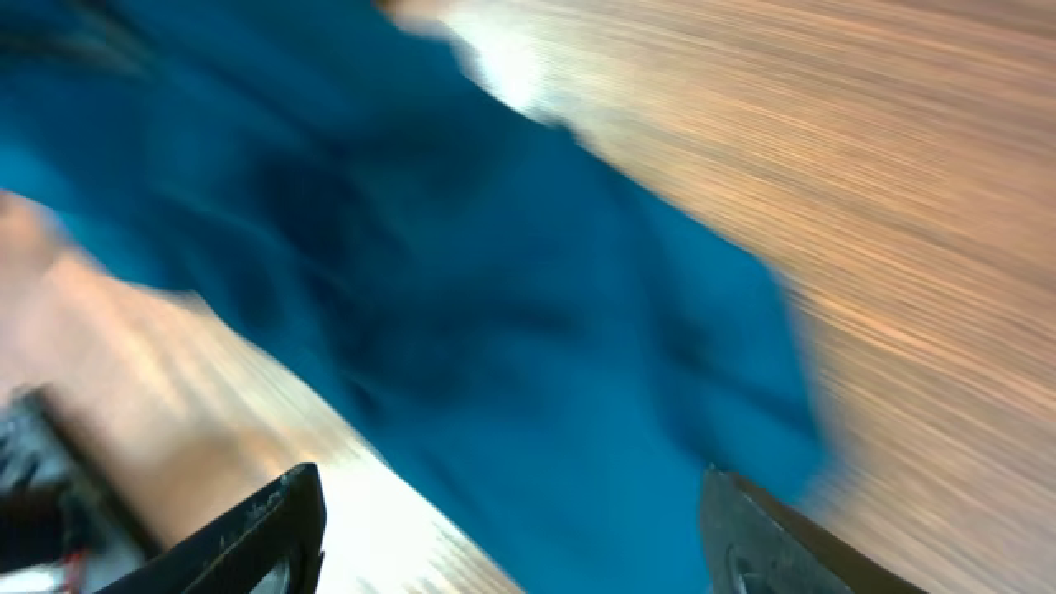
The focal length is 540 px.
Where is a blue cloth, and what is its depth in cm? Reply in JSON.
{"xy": [482, 299], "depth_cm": 31.9}
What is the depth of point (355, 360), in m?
0.345
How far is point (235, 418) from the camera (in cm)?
38.3
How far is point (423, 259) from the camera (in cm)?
33.9
